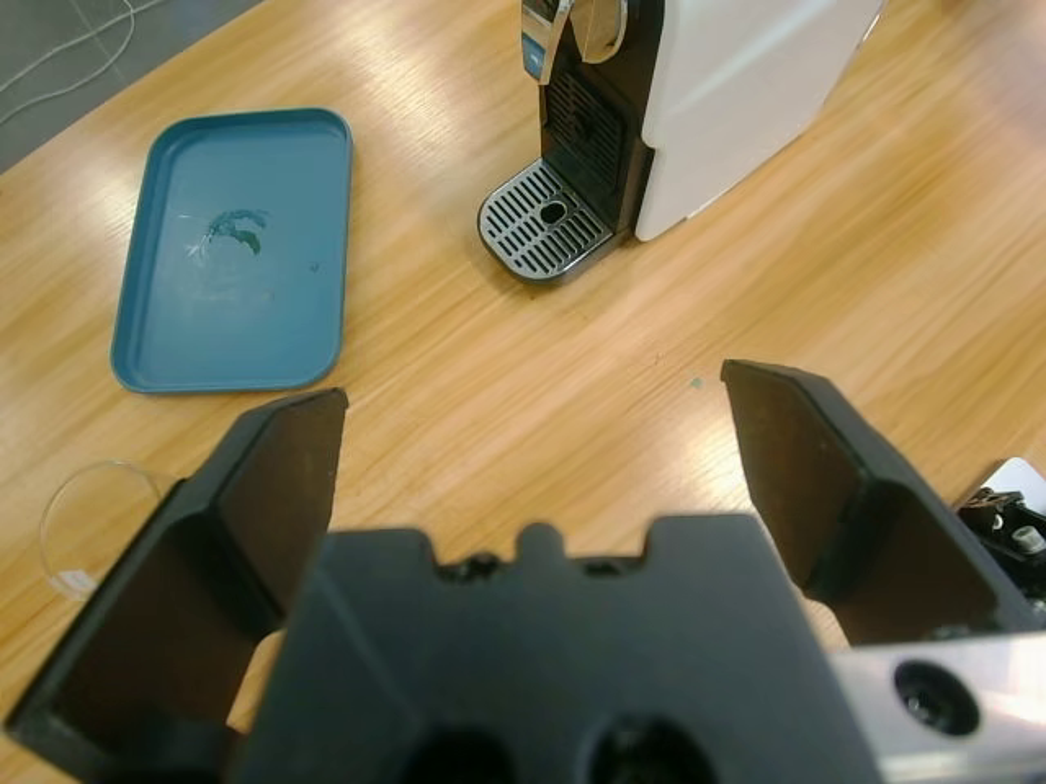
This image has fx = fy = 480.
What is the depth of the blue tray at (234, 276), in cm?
38.1
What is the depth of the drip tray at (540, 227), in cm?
35.5
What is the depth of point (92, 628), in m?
0.06
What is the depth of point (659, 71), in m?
0.22
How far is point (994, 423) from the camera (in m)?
0.33
